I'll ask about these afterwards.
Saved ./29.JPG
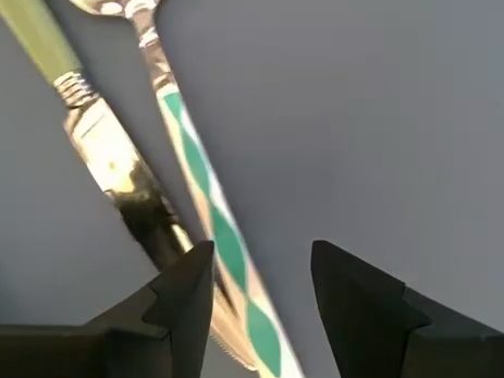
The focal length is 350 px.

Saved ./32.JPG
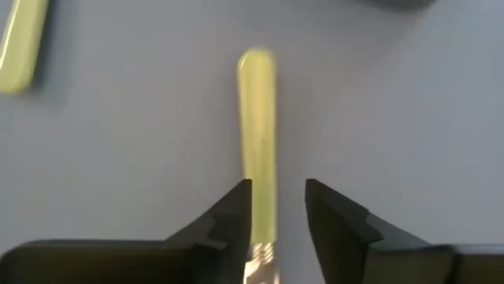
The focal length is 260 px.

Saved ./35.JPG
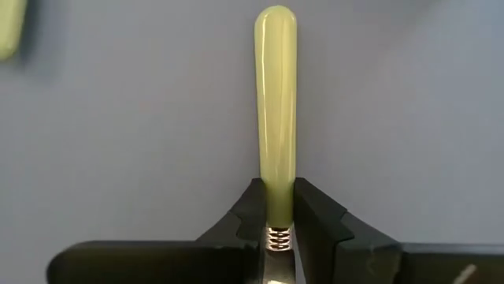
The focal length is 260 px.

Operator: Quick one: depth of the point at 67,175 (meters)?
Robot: 0.107
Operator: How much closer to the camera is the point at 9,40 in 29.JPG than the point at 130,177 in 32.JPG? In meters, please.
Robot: 0.020
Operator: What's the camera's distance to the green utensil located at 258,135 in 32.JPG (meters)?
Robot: 0.126
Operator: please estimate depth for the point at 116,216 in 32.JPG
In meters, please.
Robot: 0.130
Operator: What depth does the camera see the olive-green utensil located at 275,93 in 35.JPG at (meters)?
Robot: 0.099
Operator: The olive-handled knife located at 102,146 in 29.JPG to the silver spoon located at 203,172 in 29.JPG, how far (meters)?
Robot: 0.035
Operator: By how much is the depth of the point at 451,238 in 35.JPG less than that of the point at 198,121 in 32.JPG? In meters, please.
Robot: 0.032
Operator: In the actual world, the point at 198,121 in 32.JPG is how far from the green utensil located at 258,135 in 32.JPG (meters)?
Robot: 0.034
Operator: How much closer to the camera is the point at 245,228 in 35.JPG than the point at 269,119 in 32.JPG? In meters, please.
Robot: 0.063
